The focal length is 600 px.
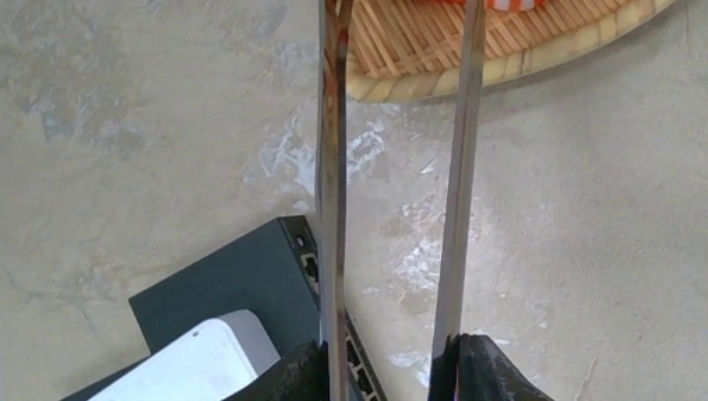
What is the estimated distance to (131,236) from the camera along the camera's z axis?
35.4cm

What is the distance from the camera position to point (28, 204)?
385 mm

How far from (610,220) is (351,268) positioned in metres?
0.125

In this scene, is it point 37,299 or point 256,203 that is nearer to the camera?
point 256,203

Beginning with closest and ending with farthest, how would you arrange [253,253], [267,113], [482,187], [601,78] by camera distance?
[601,78]
[482,187]
[253,253]
[267,113]

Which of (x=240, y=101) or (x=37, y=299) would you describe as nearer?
(x=240, y=101)

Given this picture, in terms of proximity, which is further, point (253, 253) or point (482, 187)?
point (253, 253)

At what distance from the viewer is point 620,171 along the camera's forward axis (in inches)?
9.61

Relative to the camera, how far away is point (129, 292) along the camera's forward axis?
35.6 cm

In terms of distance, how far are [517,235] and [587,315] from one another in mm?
46

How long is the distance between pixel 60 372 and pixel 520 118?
31.0 centimetres

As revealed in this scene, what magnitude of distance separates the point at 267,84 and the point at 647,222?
19.3cm

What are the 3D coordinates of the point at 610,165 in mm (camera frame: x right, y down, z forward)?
(109, -15, 246)

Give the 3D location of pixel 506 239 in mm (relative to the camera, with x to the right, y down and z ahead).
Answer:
(69, 18, 265)

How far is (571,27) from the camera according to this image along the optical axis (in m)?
0.235

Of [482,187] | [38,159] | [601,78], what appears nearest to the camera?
[601,78]

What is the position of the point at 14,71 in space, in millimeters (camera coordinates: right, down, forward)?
(-198, -75, 386)

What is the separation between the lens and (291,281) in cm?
28.3

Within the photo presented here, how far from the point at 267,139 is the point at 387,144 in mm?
65

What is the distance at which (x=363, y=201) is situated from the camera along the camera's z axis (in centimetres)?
29.4

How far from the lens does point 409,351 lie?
28.6 cm

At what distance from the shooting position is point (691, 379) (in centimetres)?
23.3

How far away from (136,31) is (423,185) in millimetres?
183
